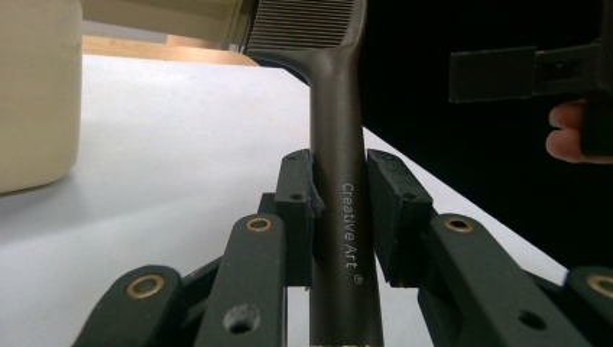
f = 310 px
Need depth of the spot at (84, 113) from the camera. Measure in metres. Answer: The spot at (84, 113) sits about 0.229 m away.
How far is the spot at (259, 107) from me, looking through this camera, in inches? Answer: 13.9 in.
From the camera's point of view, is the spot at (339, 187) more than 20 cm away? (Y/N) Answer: N
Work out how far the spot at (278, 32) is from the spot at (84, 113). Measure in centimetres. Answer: My estimate is 18.6 cm.
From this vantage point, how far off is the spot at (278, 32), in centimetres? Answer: I'd estimate 12.2 cm.
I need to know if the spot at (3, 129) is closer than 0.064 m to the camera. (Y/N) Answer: N
